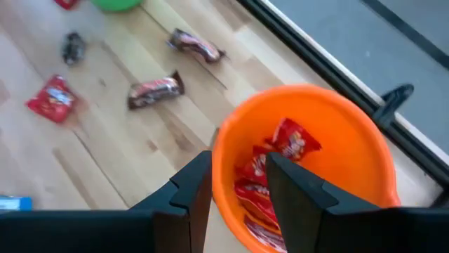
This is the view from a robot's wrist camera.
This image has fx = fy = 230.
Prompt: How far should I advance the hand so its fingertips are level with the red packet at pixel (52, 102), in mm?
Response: 255 mm

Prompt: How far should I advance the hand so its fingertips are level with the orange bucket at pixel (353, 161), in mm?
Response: 120 mm

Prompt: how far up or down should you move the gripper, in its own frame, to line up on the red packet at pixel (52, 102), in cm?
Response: 3.9 cm down

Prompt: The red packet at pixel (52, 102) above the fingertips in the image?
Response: Yep

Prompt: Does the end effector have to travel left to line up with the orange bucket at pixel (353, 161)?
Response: Nope

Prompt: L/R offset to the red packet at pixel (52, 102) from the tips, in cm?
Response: 28.5 cm to the left

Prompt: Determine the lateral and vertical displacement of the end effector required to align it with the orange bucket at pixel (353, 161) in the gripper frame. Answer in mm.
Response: 129 mm to the right; 67 mm down

